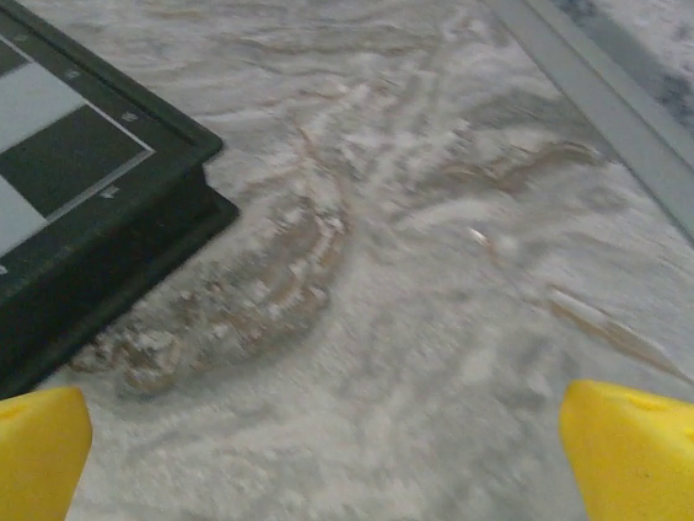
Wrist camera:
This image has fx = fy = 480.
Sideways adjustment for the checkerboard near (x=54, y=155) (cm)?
Roughly 9.2 cm left for the checkerboard near (x=54, y=155).
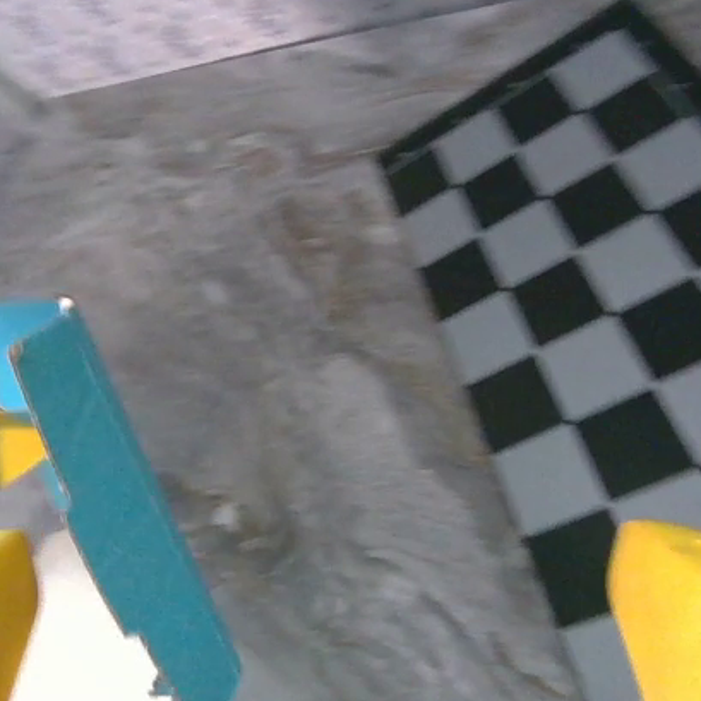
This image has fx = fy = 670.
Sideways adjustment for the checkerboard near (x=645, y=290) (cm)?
Roughly 15.4 cm right for the checkerboard near (x=645, y=290).
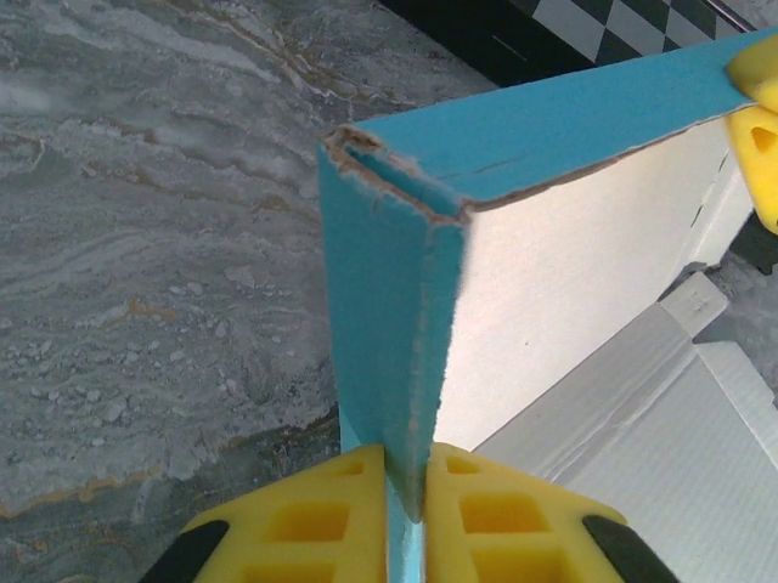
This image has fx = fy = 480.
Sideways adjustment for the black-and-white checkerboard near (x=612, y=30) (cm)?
Roughly 11.8 cm right for the black-and-white checkerboard near (x=612, y=30).
